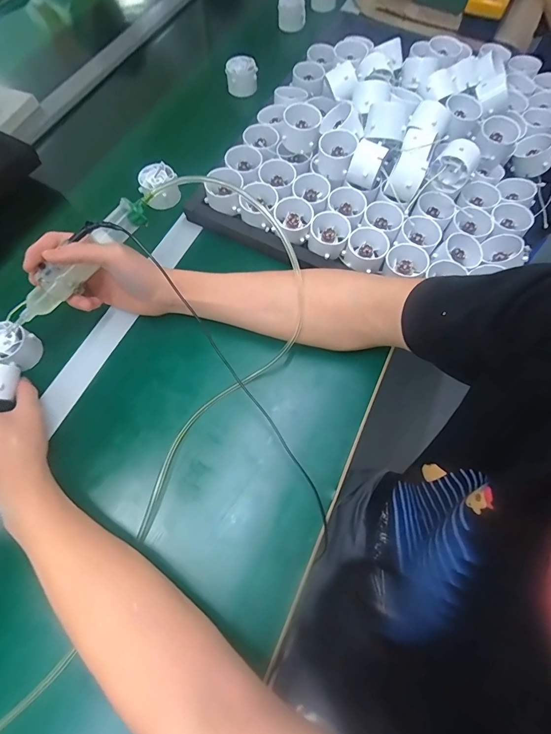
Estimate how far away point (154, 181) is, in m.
0.496
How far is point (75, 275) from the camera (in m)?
0.351
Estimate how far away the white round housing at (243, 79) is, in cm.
62.0
